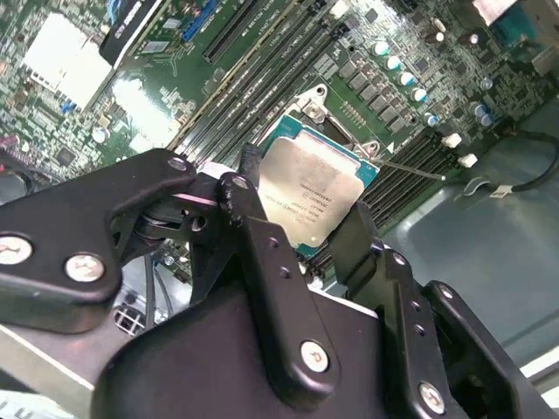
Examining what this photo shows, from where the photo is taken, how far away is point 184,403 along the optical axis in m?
0.05

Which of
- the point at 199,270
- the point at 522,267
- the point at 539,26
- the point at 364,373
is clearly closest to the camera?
the point at 364,373

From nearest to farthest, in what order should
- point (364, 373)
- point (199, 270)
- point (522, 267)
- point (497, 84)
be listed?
point (364, 373), point (199, 270), point (522, 267), point (497, 84)

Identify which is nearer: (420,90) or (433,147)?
(420,90)

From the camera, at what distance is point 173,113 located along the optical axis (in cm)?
24.1

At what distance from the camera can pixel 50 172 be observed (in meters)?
0.26

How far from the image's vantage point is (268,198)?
0.14m

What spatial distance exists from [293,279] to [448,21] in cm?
22.2

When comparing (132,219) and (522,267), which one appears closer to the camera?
(132,219)

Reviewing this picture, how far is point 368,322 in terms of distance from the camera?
0.09m

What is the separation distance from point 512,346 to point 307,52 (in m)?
0.20

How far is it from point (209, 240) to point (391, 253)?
6.4 cm

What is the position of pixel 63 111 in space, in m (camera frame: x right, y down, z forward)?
(-0.150, -0.068, 0.239)

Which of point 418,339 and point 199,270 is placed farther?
point 199,270

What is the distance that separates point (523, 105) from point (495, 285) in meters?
0.14

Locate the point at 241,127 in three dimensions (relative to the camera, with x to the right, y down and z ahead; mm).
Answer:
(-26, -57, 244)

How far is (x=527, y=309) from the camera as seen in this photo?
0.16 m

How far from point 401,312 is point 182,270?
0.24 metres

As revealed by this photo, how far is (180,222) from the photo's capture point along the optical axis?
0.341 feet

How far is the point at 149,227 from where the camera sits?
0.323 feet

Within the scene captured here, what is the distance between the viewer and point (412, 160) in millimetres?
254

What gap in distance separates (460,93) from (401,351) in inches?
8.64

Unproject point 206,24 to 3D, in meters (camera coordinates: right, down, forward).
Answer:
(-0.045, -0.117, 0.218)
